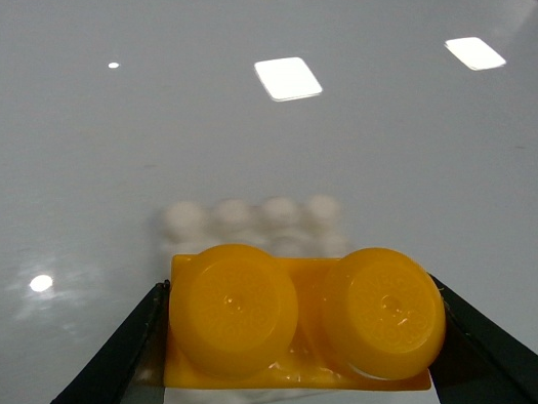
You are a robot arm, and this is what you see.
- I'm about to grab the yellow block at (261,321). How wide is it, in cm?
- 2.7 centimeters
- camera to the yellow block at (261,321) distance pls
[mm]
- Around 79 millimeters.
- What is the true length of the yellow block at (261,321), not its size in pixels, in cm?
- That's around 5.5 centimeters.
